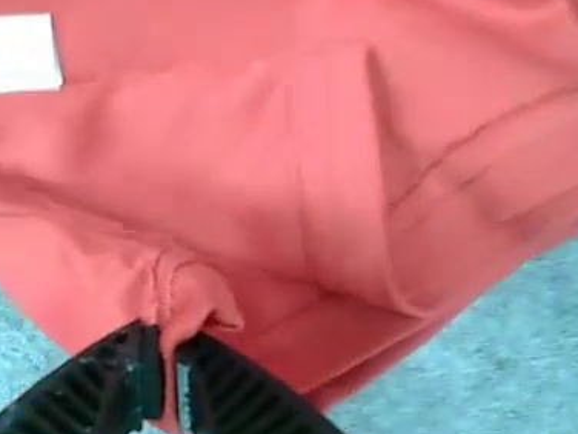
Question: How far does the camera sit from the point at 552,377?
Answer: Roughly 21.4 cm.

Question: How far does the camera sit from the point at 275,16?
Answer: Roughly 15.9 cm.

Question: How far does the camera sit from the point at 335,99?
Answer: Roughly 16.3 cm.

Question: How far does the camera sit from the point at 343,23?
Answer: Roughly 15.9 cm.

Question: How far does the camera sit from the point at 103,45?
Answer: Roughly 16.1 cm.

